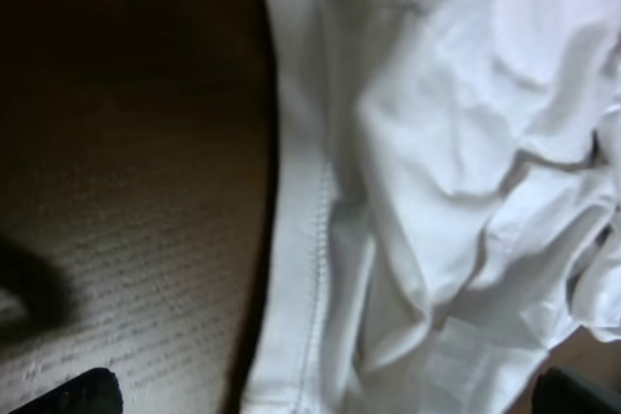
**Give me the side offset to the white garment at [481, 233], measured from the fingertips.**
Estimate: 2.5 inches to the right.

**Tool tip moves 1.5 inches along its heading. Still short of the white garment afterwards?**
yes

